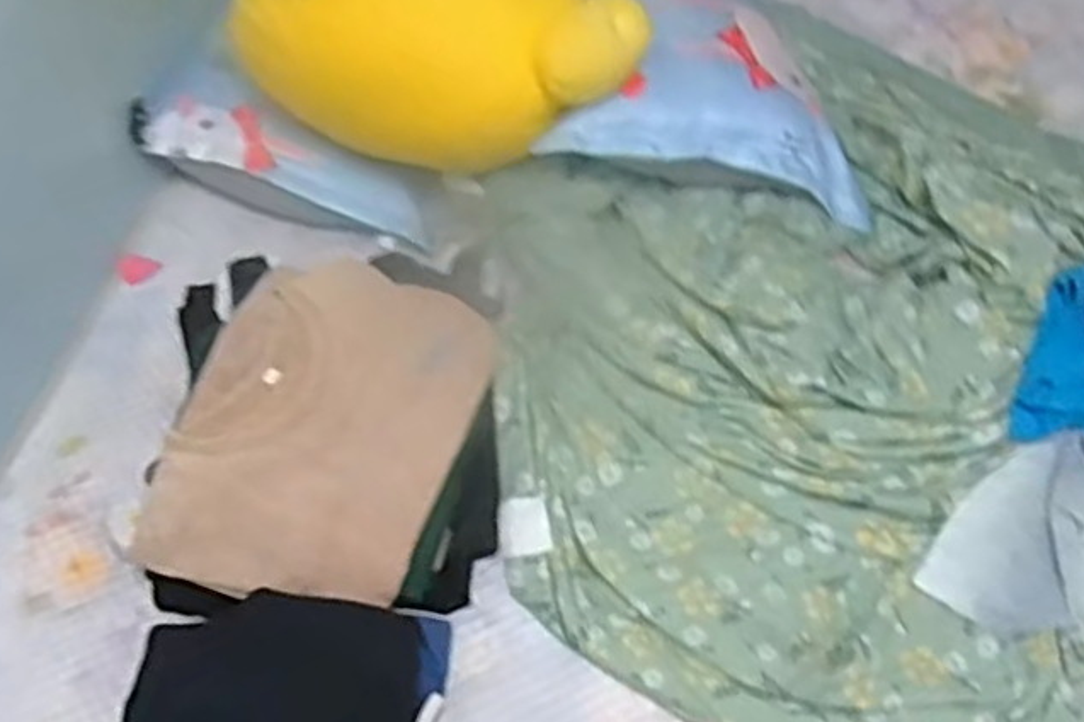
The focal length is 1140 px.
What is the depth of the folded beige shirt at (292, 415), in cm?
114.8
